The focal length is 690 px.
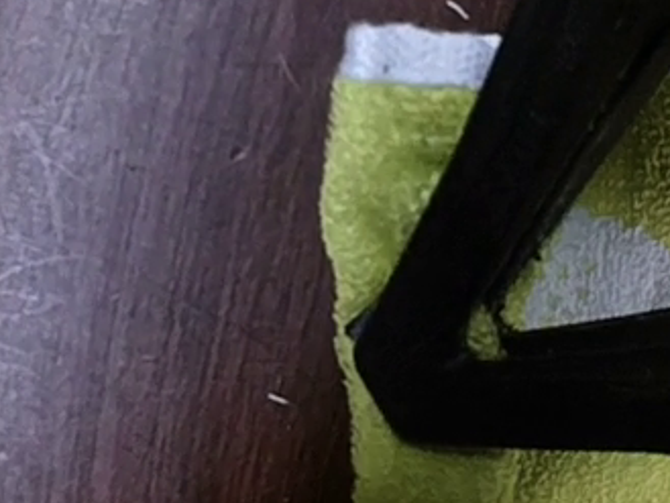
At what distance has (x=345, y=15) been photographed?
9.9 cm

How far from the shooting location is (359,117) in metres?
0.092

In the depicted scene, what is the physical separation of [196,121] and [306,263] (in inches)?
1.03

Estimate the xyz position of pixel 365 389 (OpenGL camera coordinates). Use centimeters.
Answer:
(0.4, -1.9, -9.5)

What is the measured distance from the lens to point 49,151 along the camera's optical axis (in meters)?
0.094

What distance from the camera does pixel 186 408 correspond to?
10.0 cm

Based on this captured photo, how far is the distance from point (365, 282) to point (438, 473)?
0.097 feet

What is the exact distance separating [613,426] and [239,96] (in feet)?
0.219

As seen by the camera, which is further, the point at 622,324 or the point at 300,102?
the point at 300,102

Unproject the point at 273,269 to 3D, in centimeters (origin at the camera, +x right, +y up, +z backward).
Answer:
(-0.9, -0.3, -10.0)

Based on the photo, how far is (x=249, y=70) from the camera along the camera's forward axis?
9.7 centimetres

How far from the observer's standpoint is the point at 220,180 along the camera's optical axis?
0.098 meters

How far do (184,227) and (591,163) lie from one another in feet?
0.189

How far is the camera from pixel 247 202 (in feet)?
0.325

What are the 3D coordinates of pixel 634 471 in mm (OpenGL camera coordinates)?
(48, -37, -102)

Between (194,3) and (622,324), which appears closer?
(622,324)

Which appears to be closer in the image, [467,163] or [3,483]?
[467,163]

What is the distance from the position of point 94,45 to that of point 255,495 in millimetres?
72

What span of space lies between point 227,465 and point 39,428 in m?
0.029

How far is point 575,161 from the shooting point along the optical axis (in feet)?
0.209

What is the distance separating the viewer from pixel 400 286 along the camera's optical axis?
0.082 m
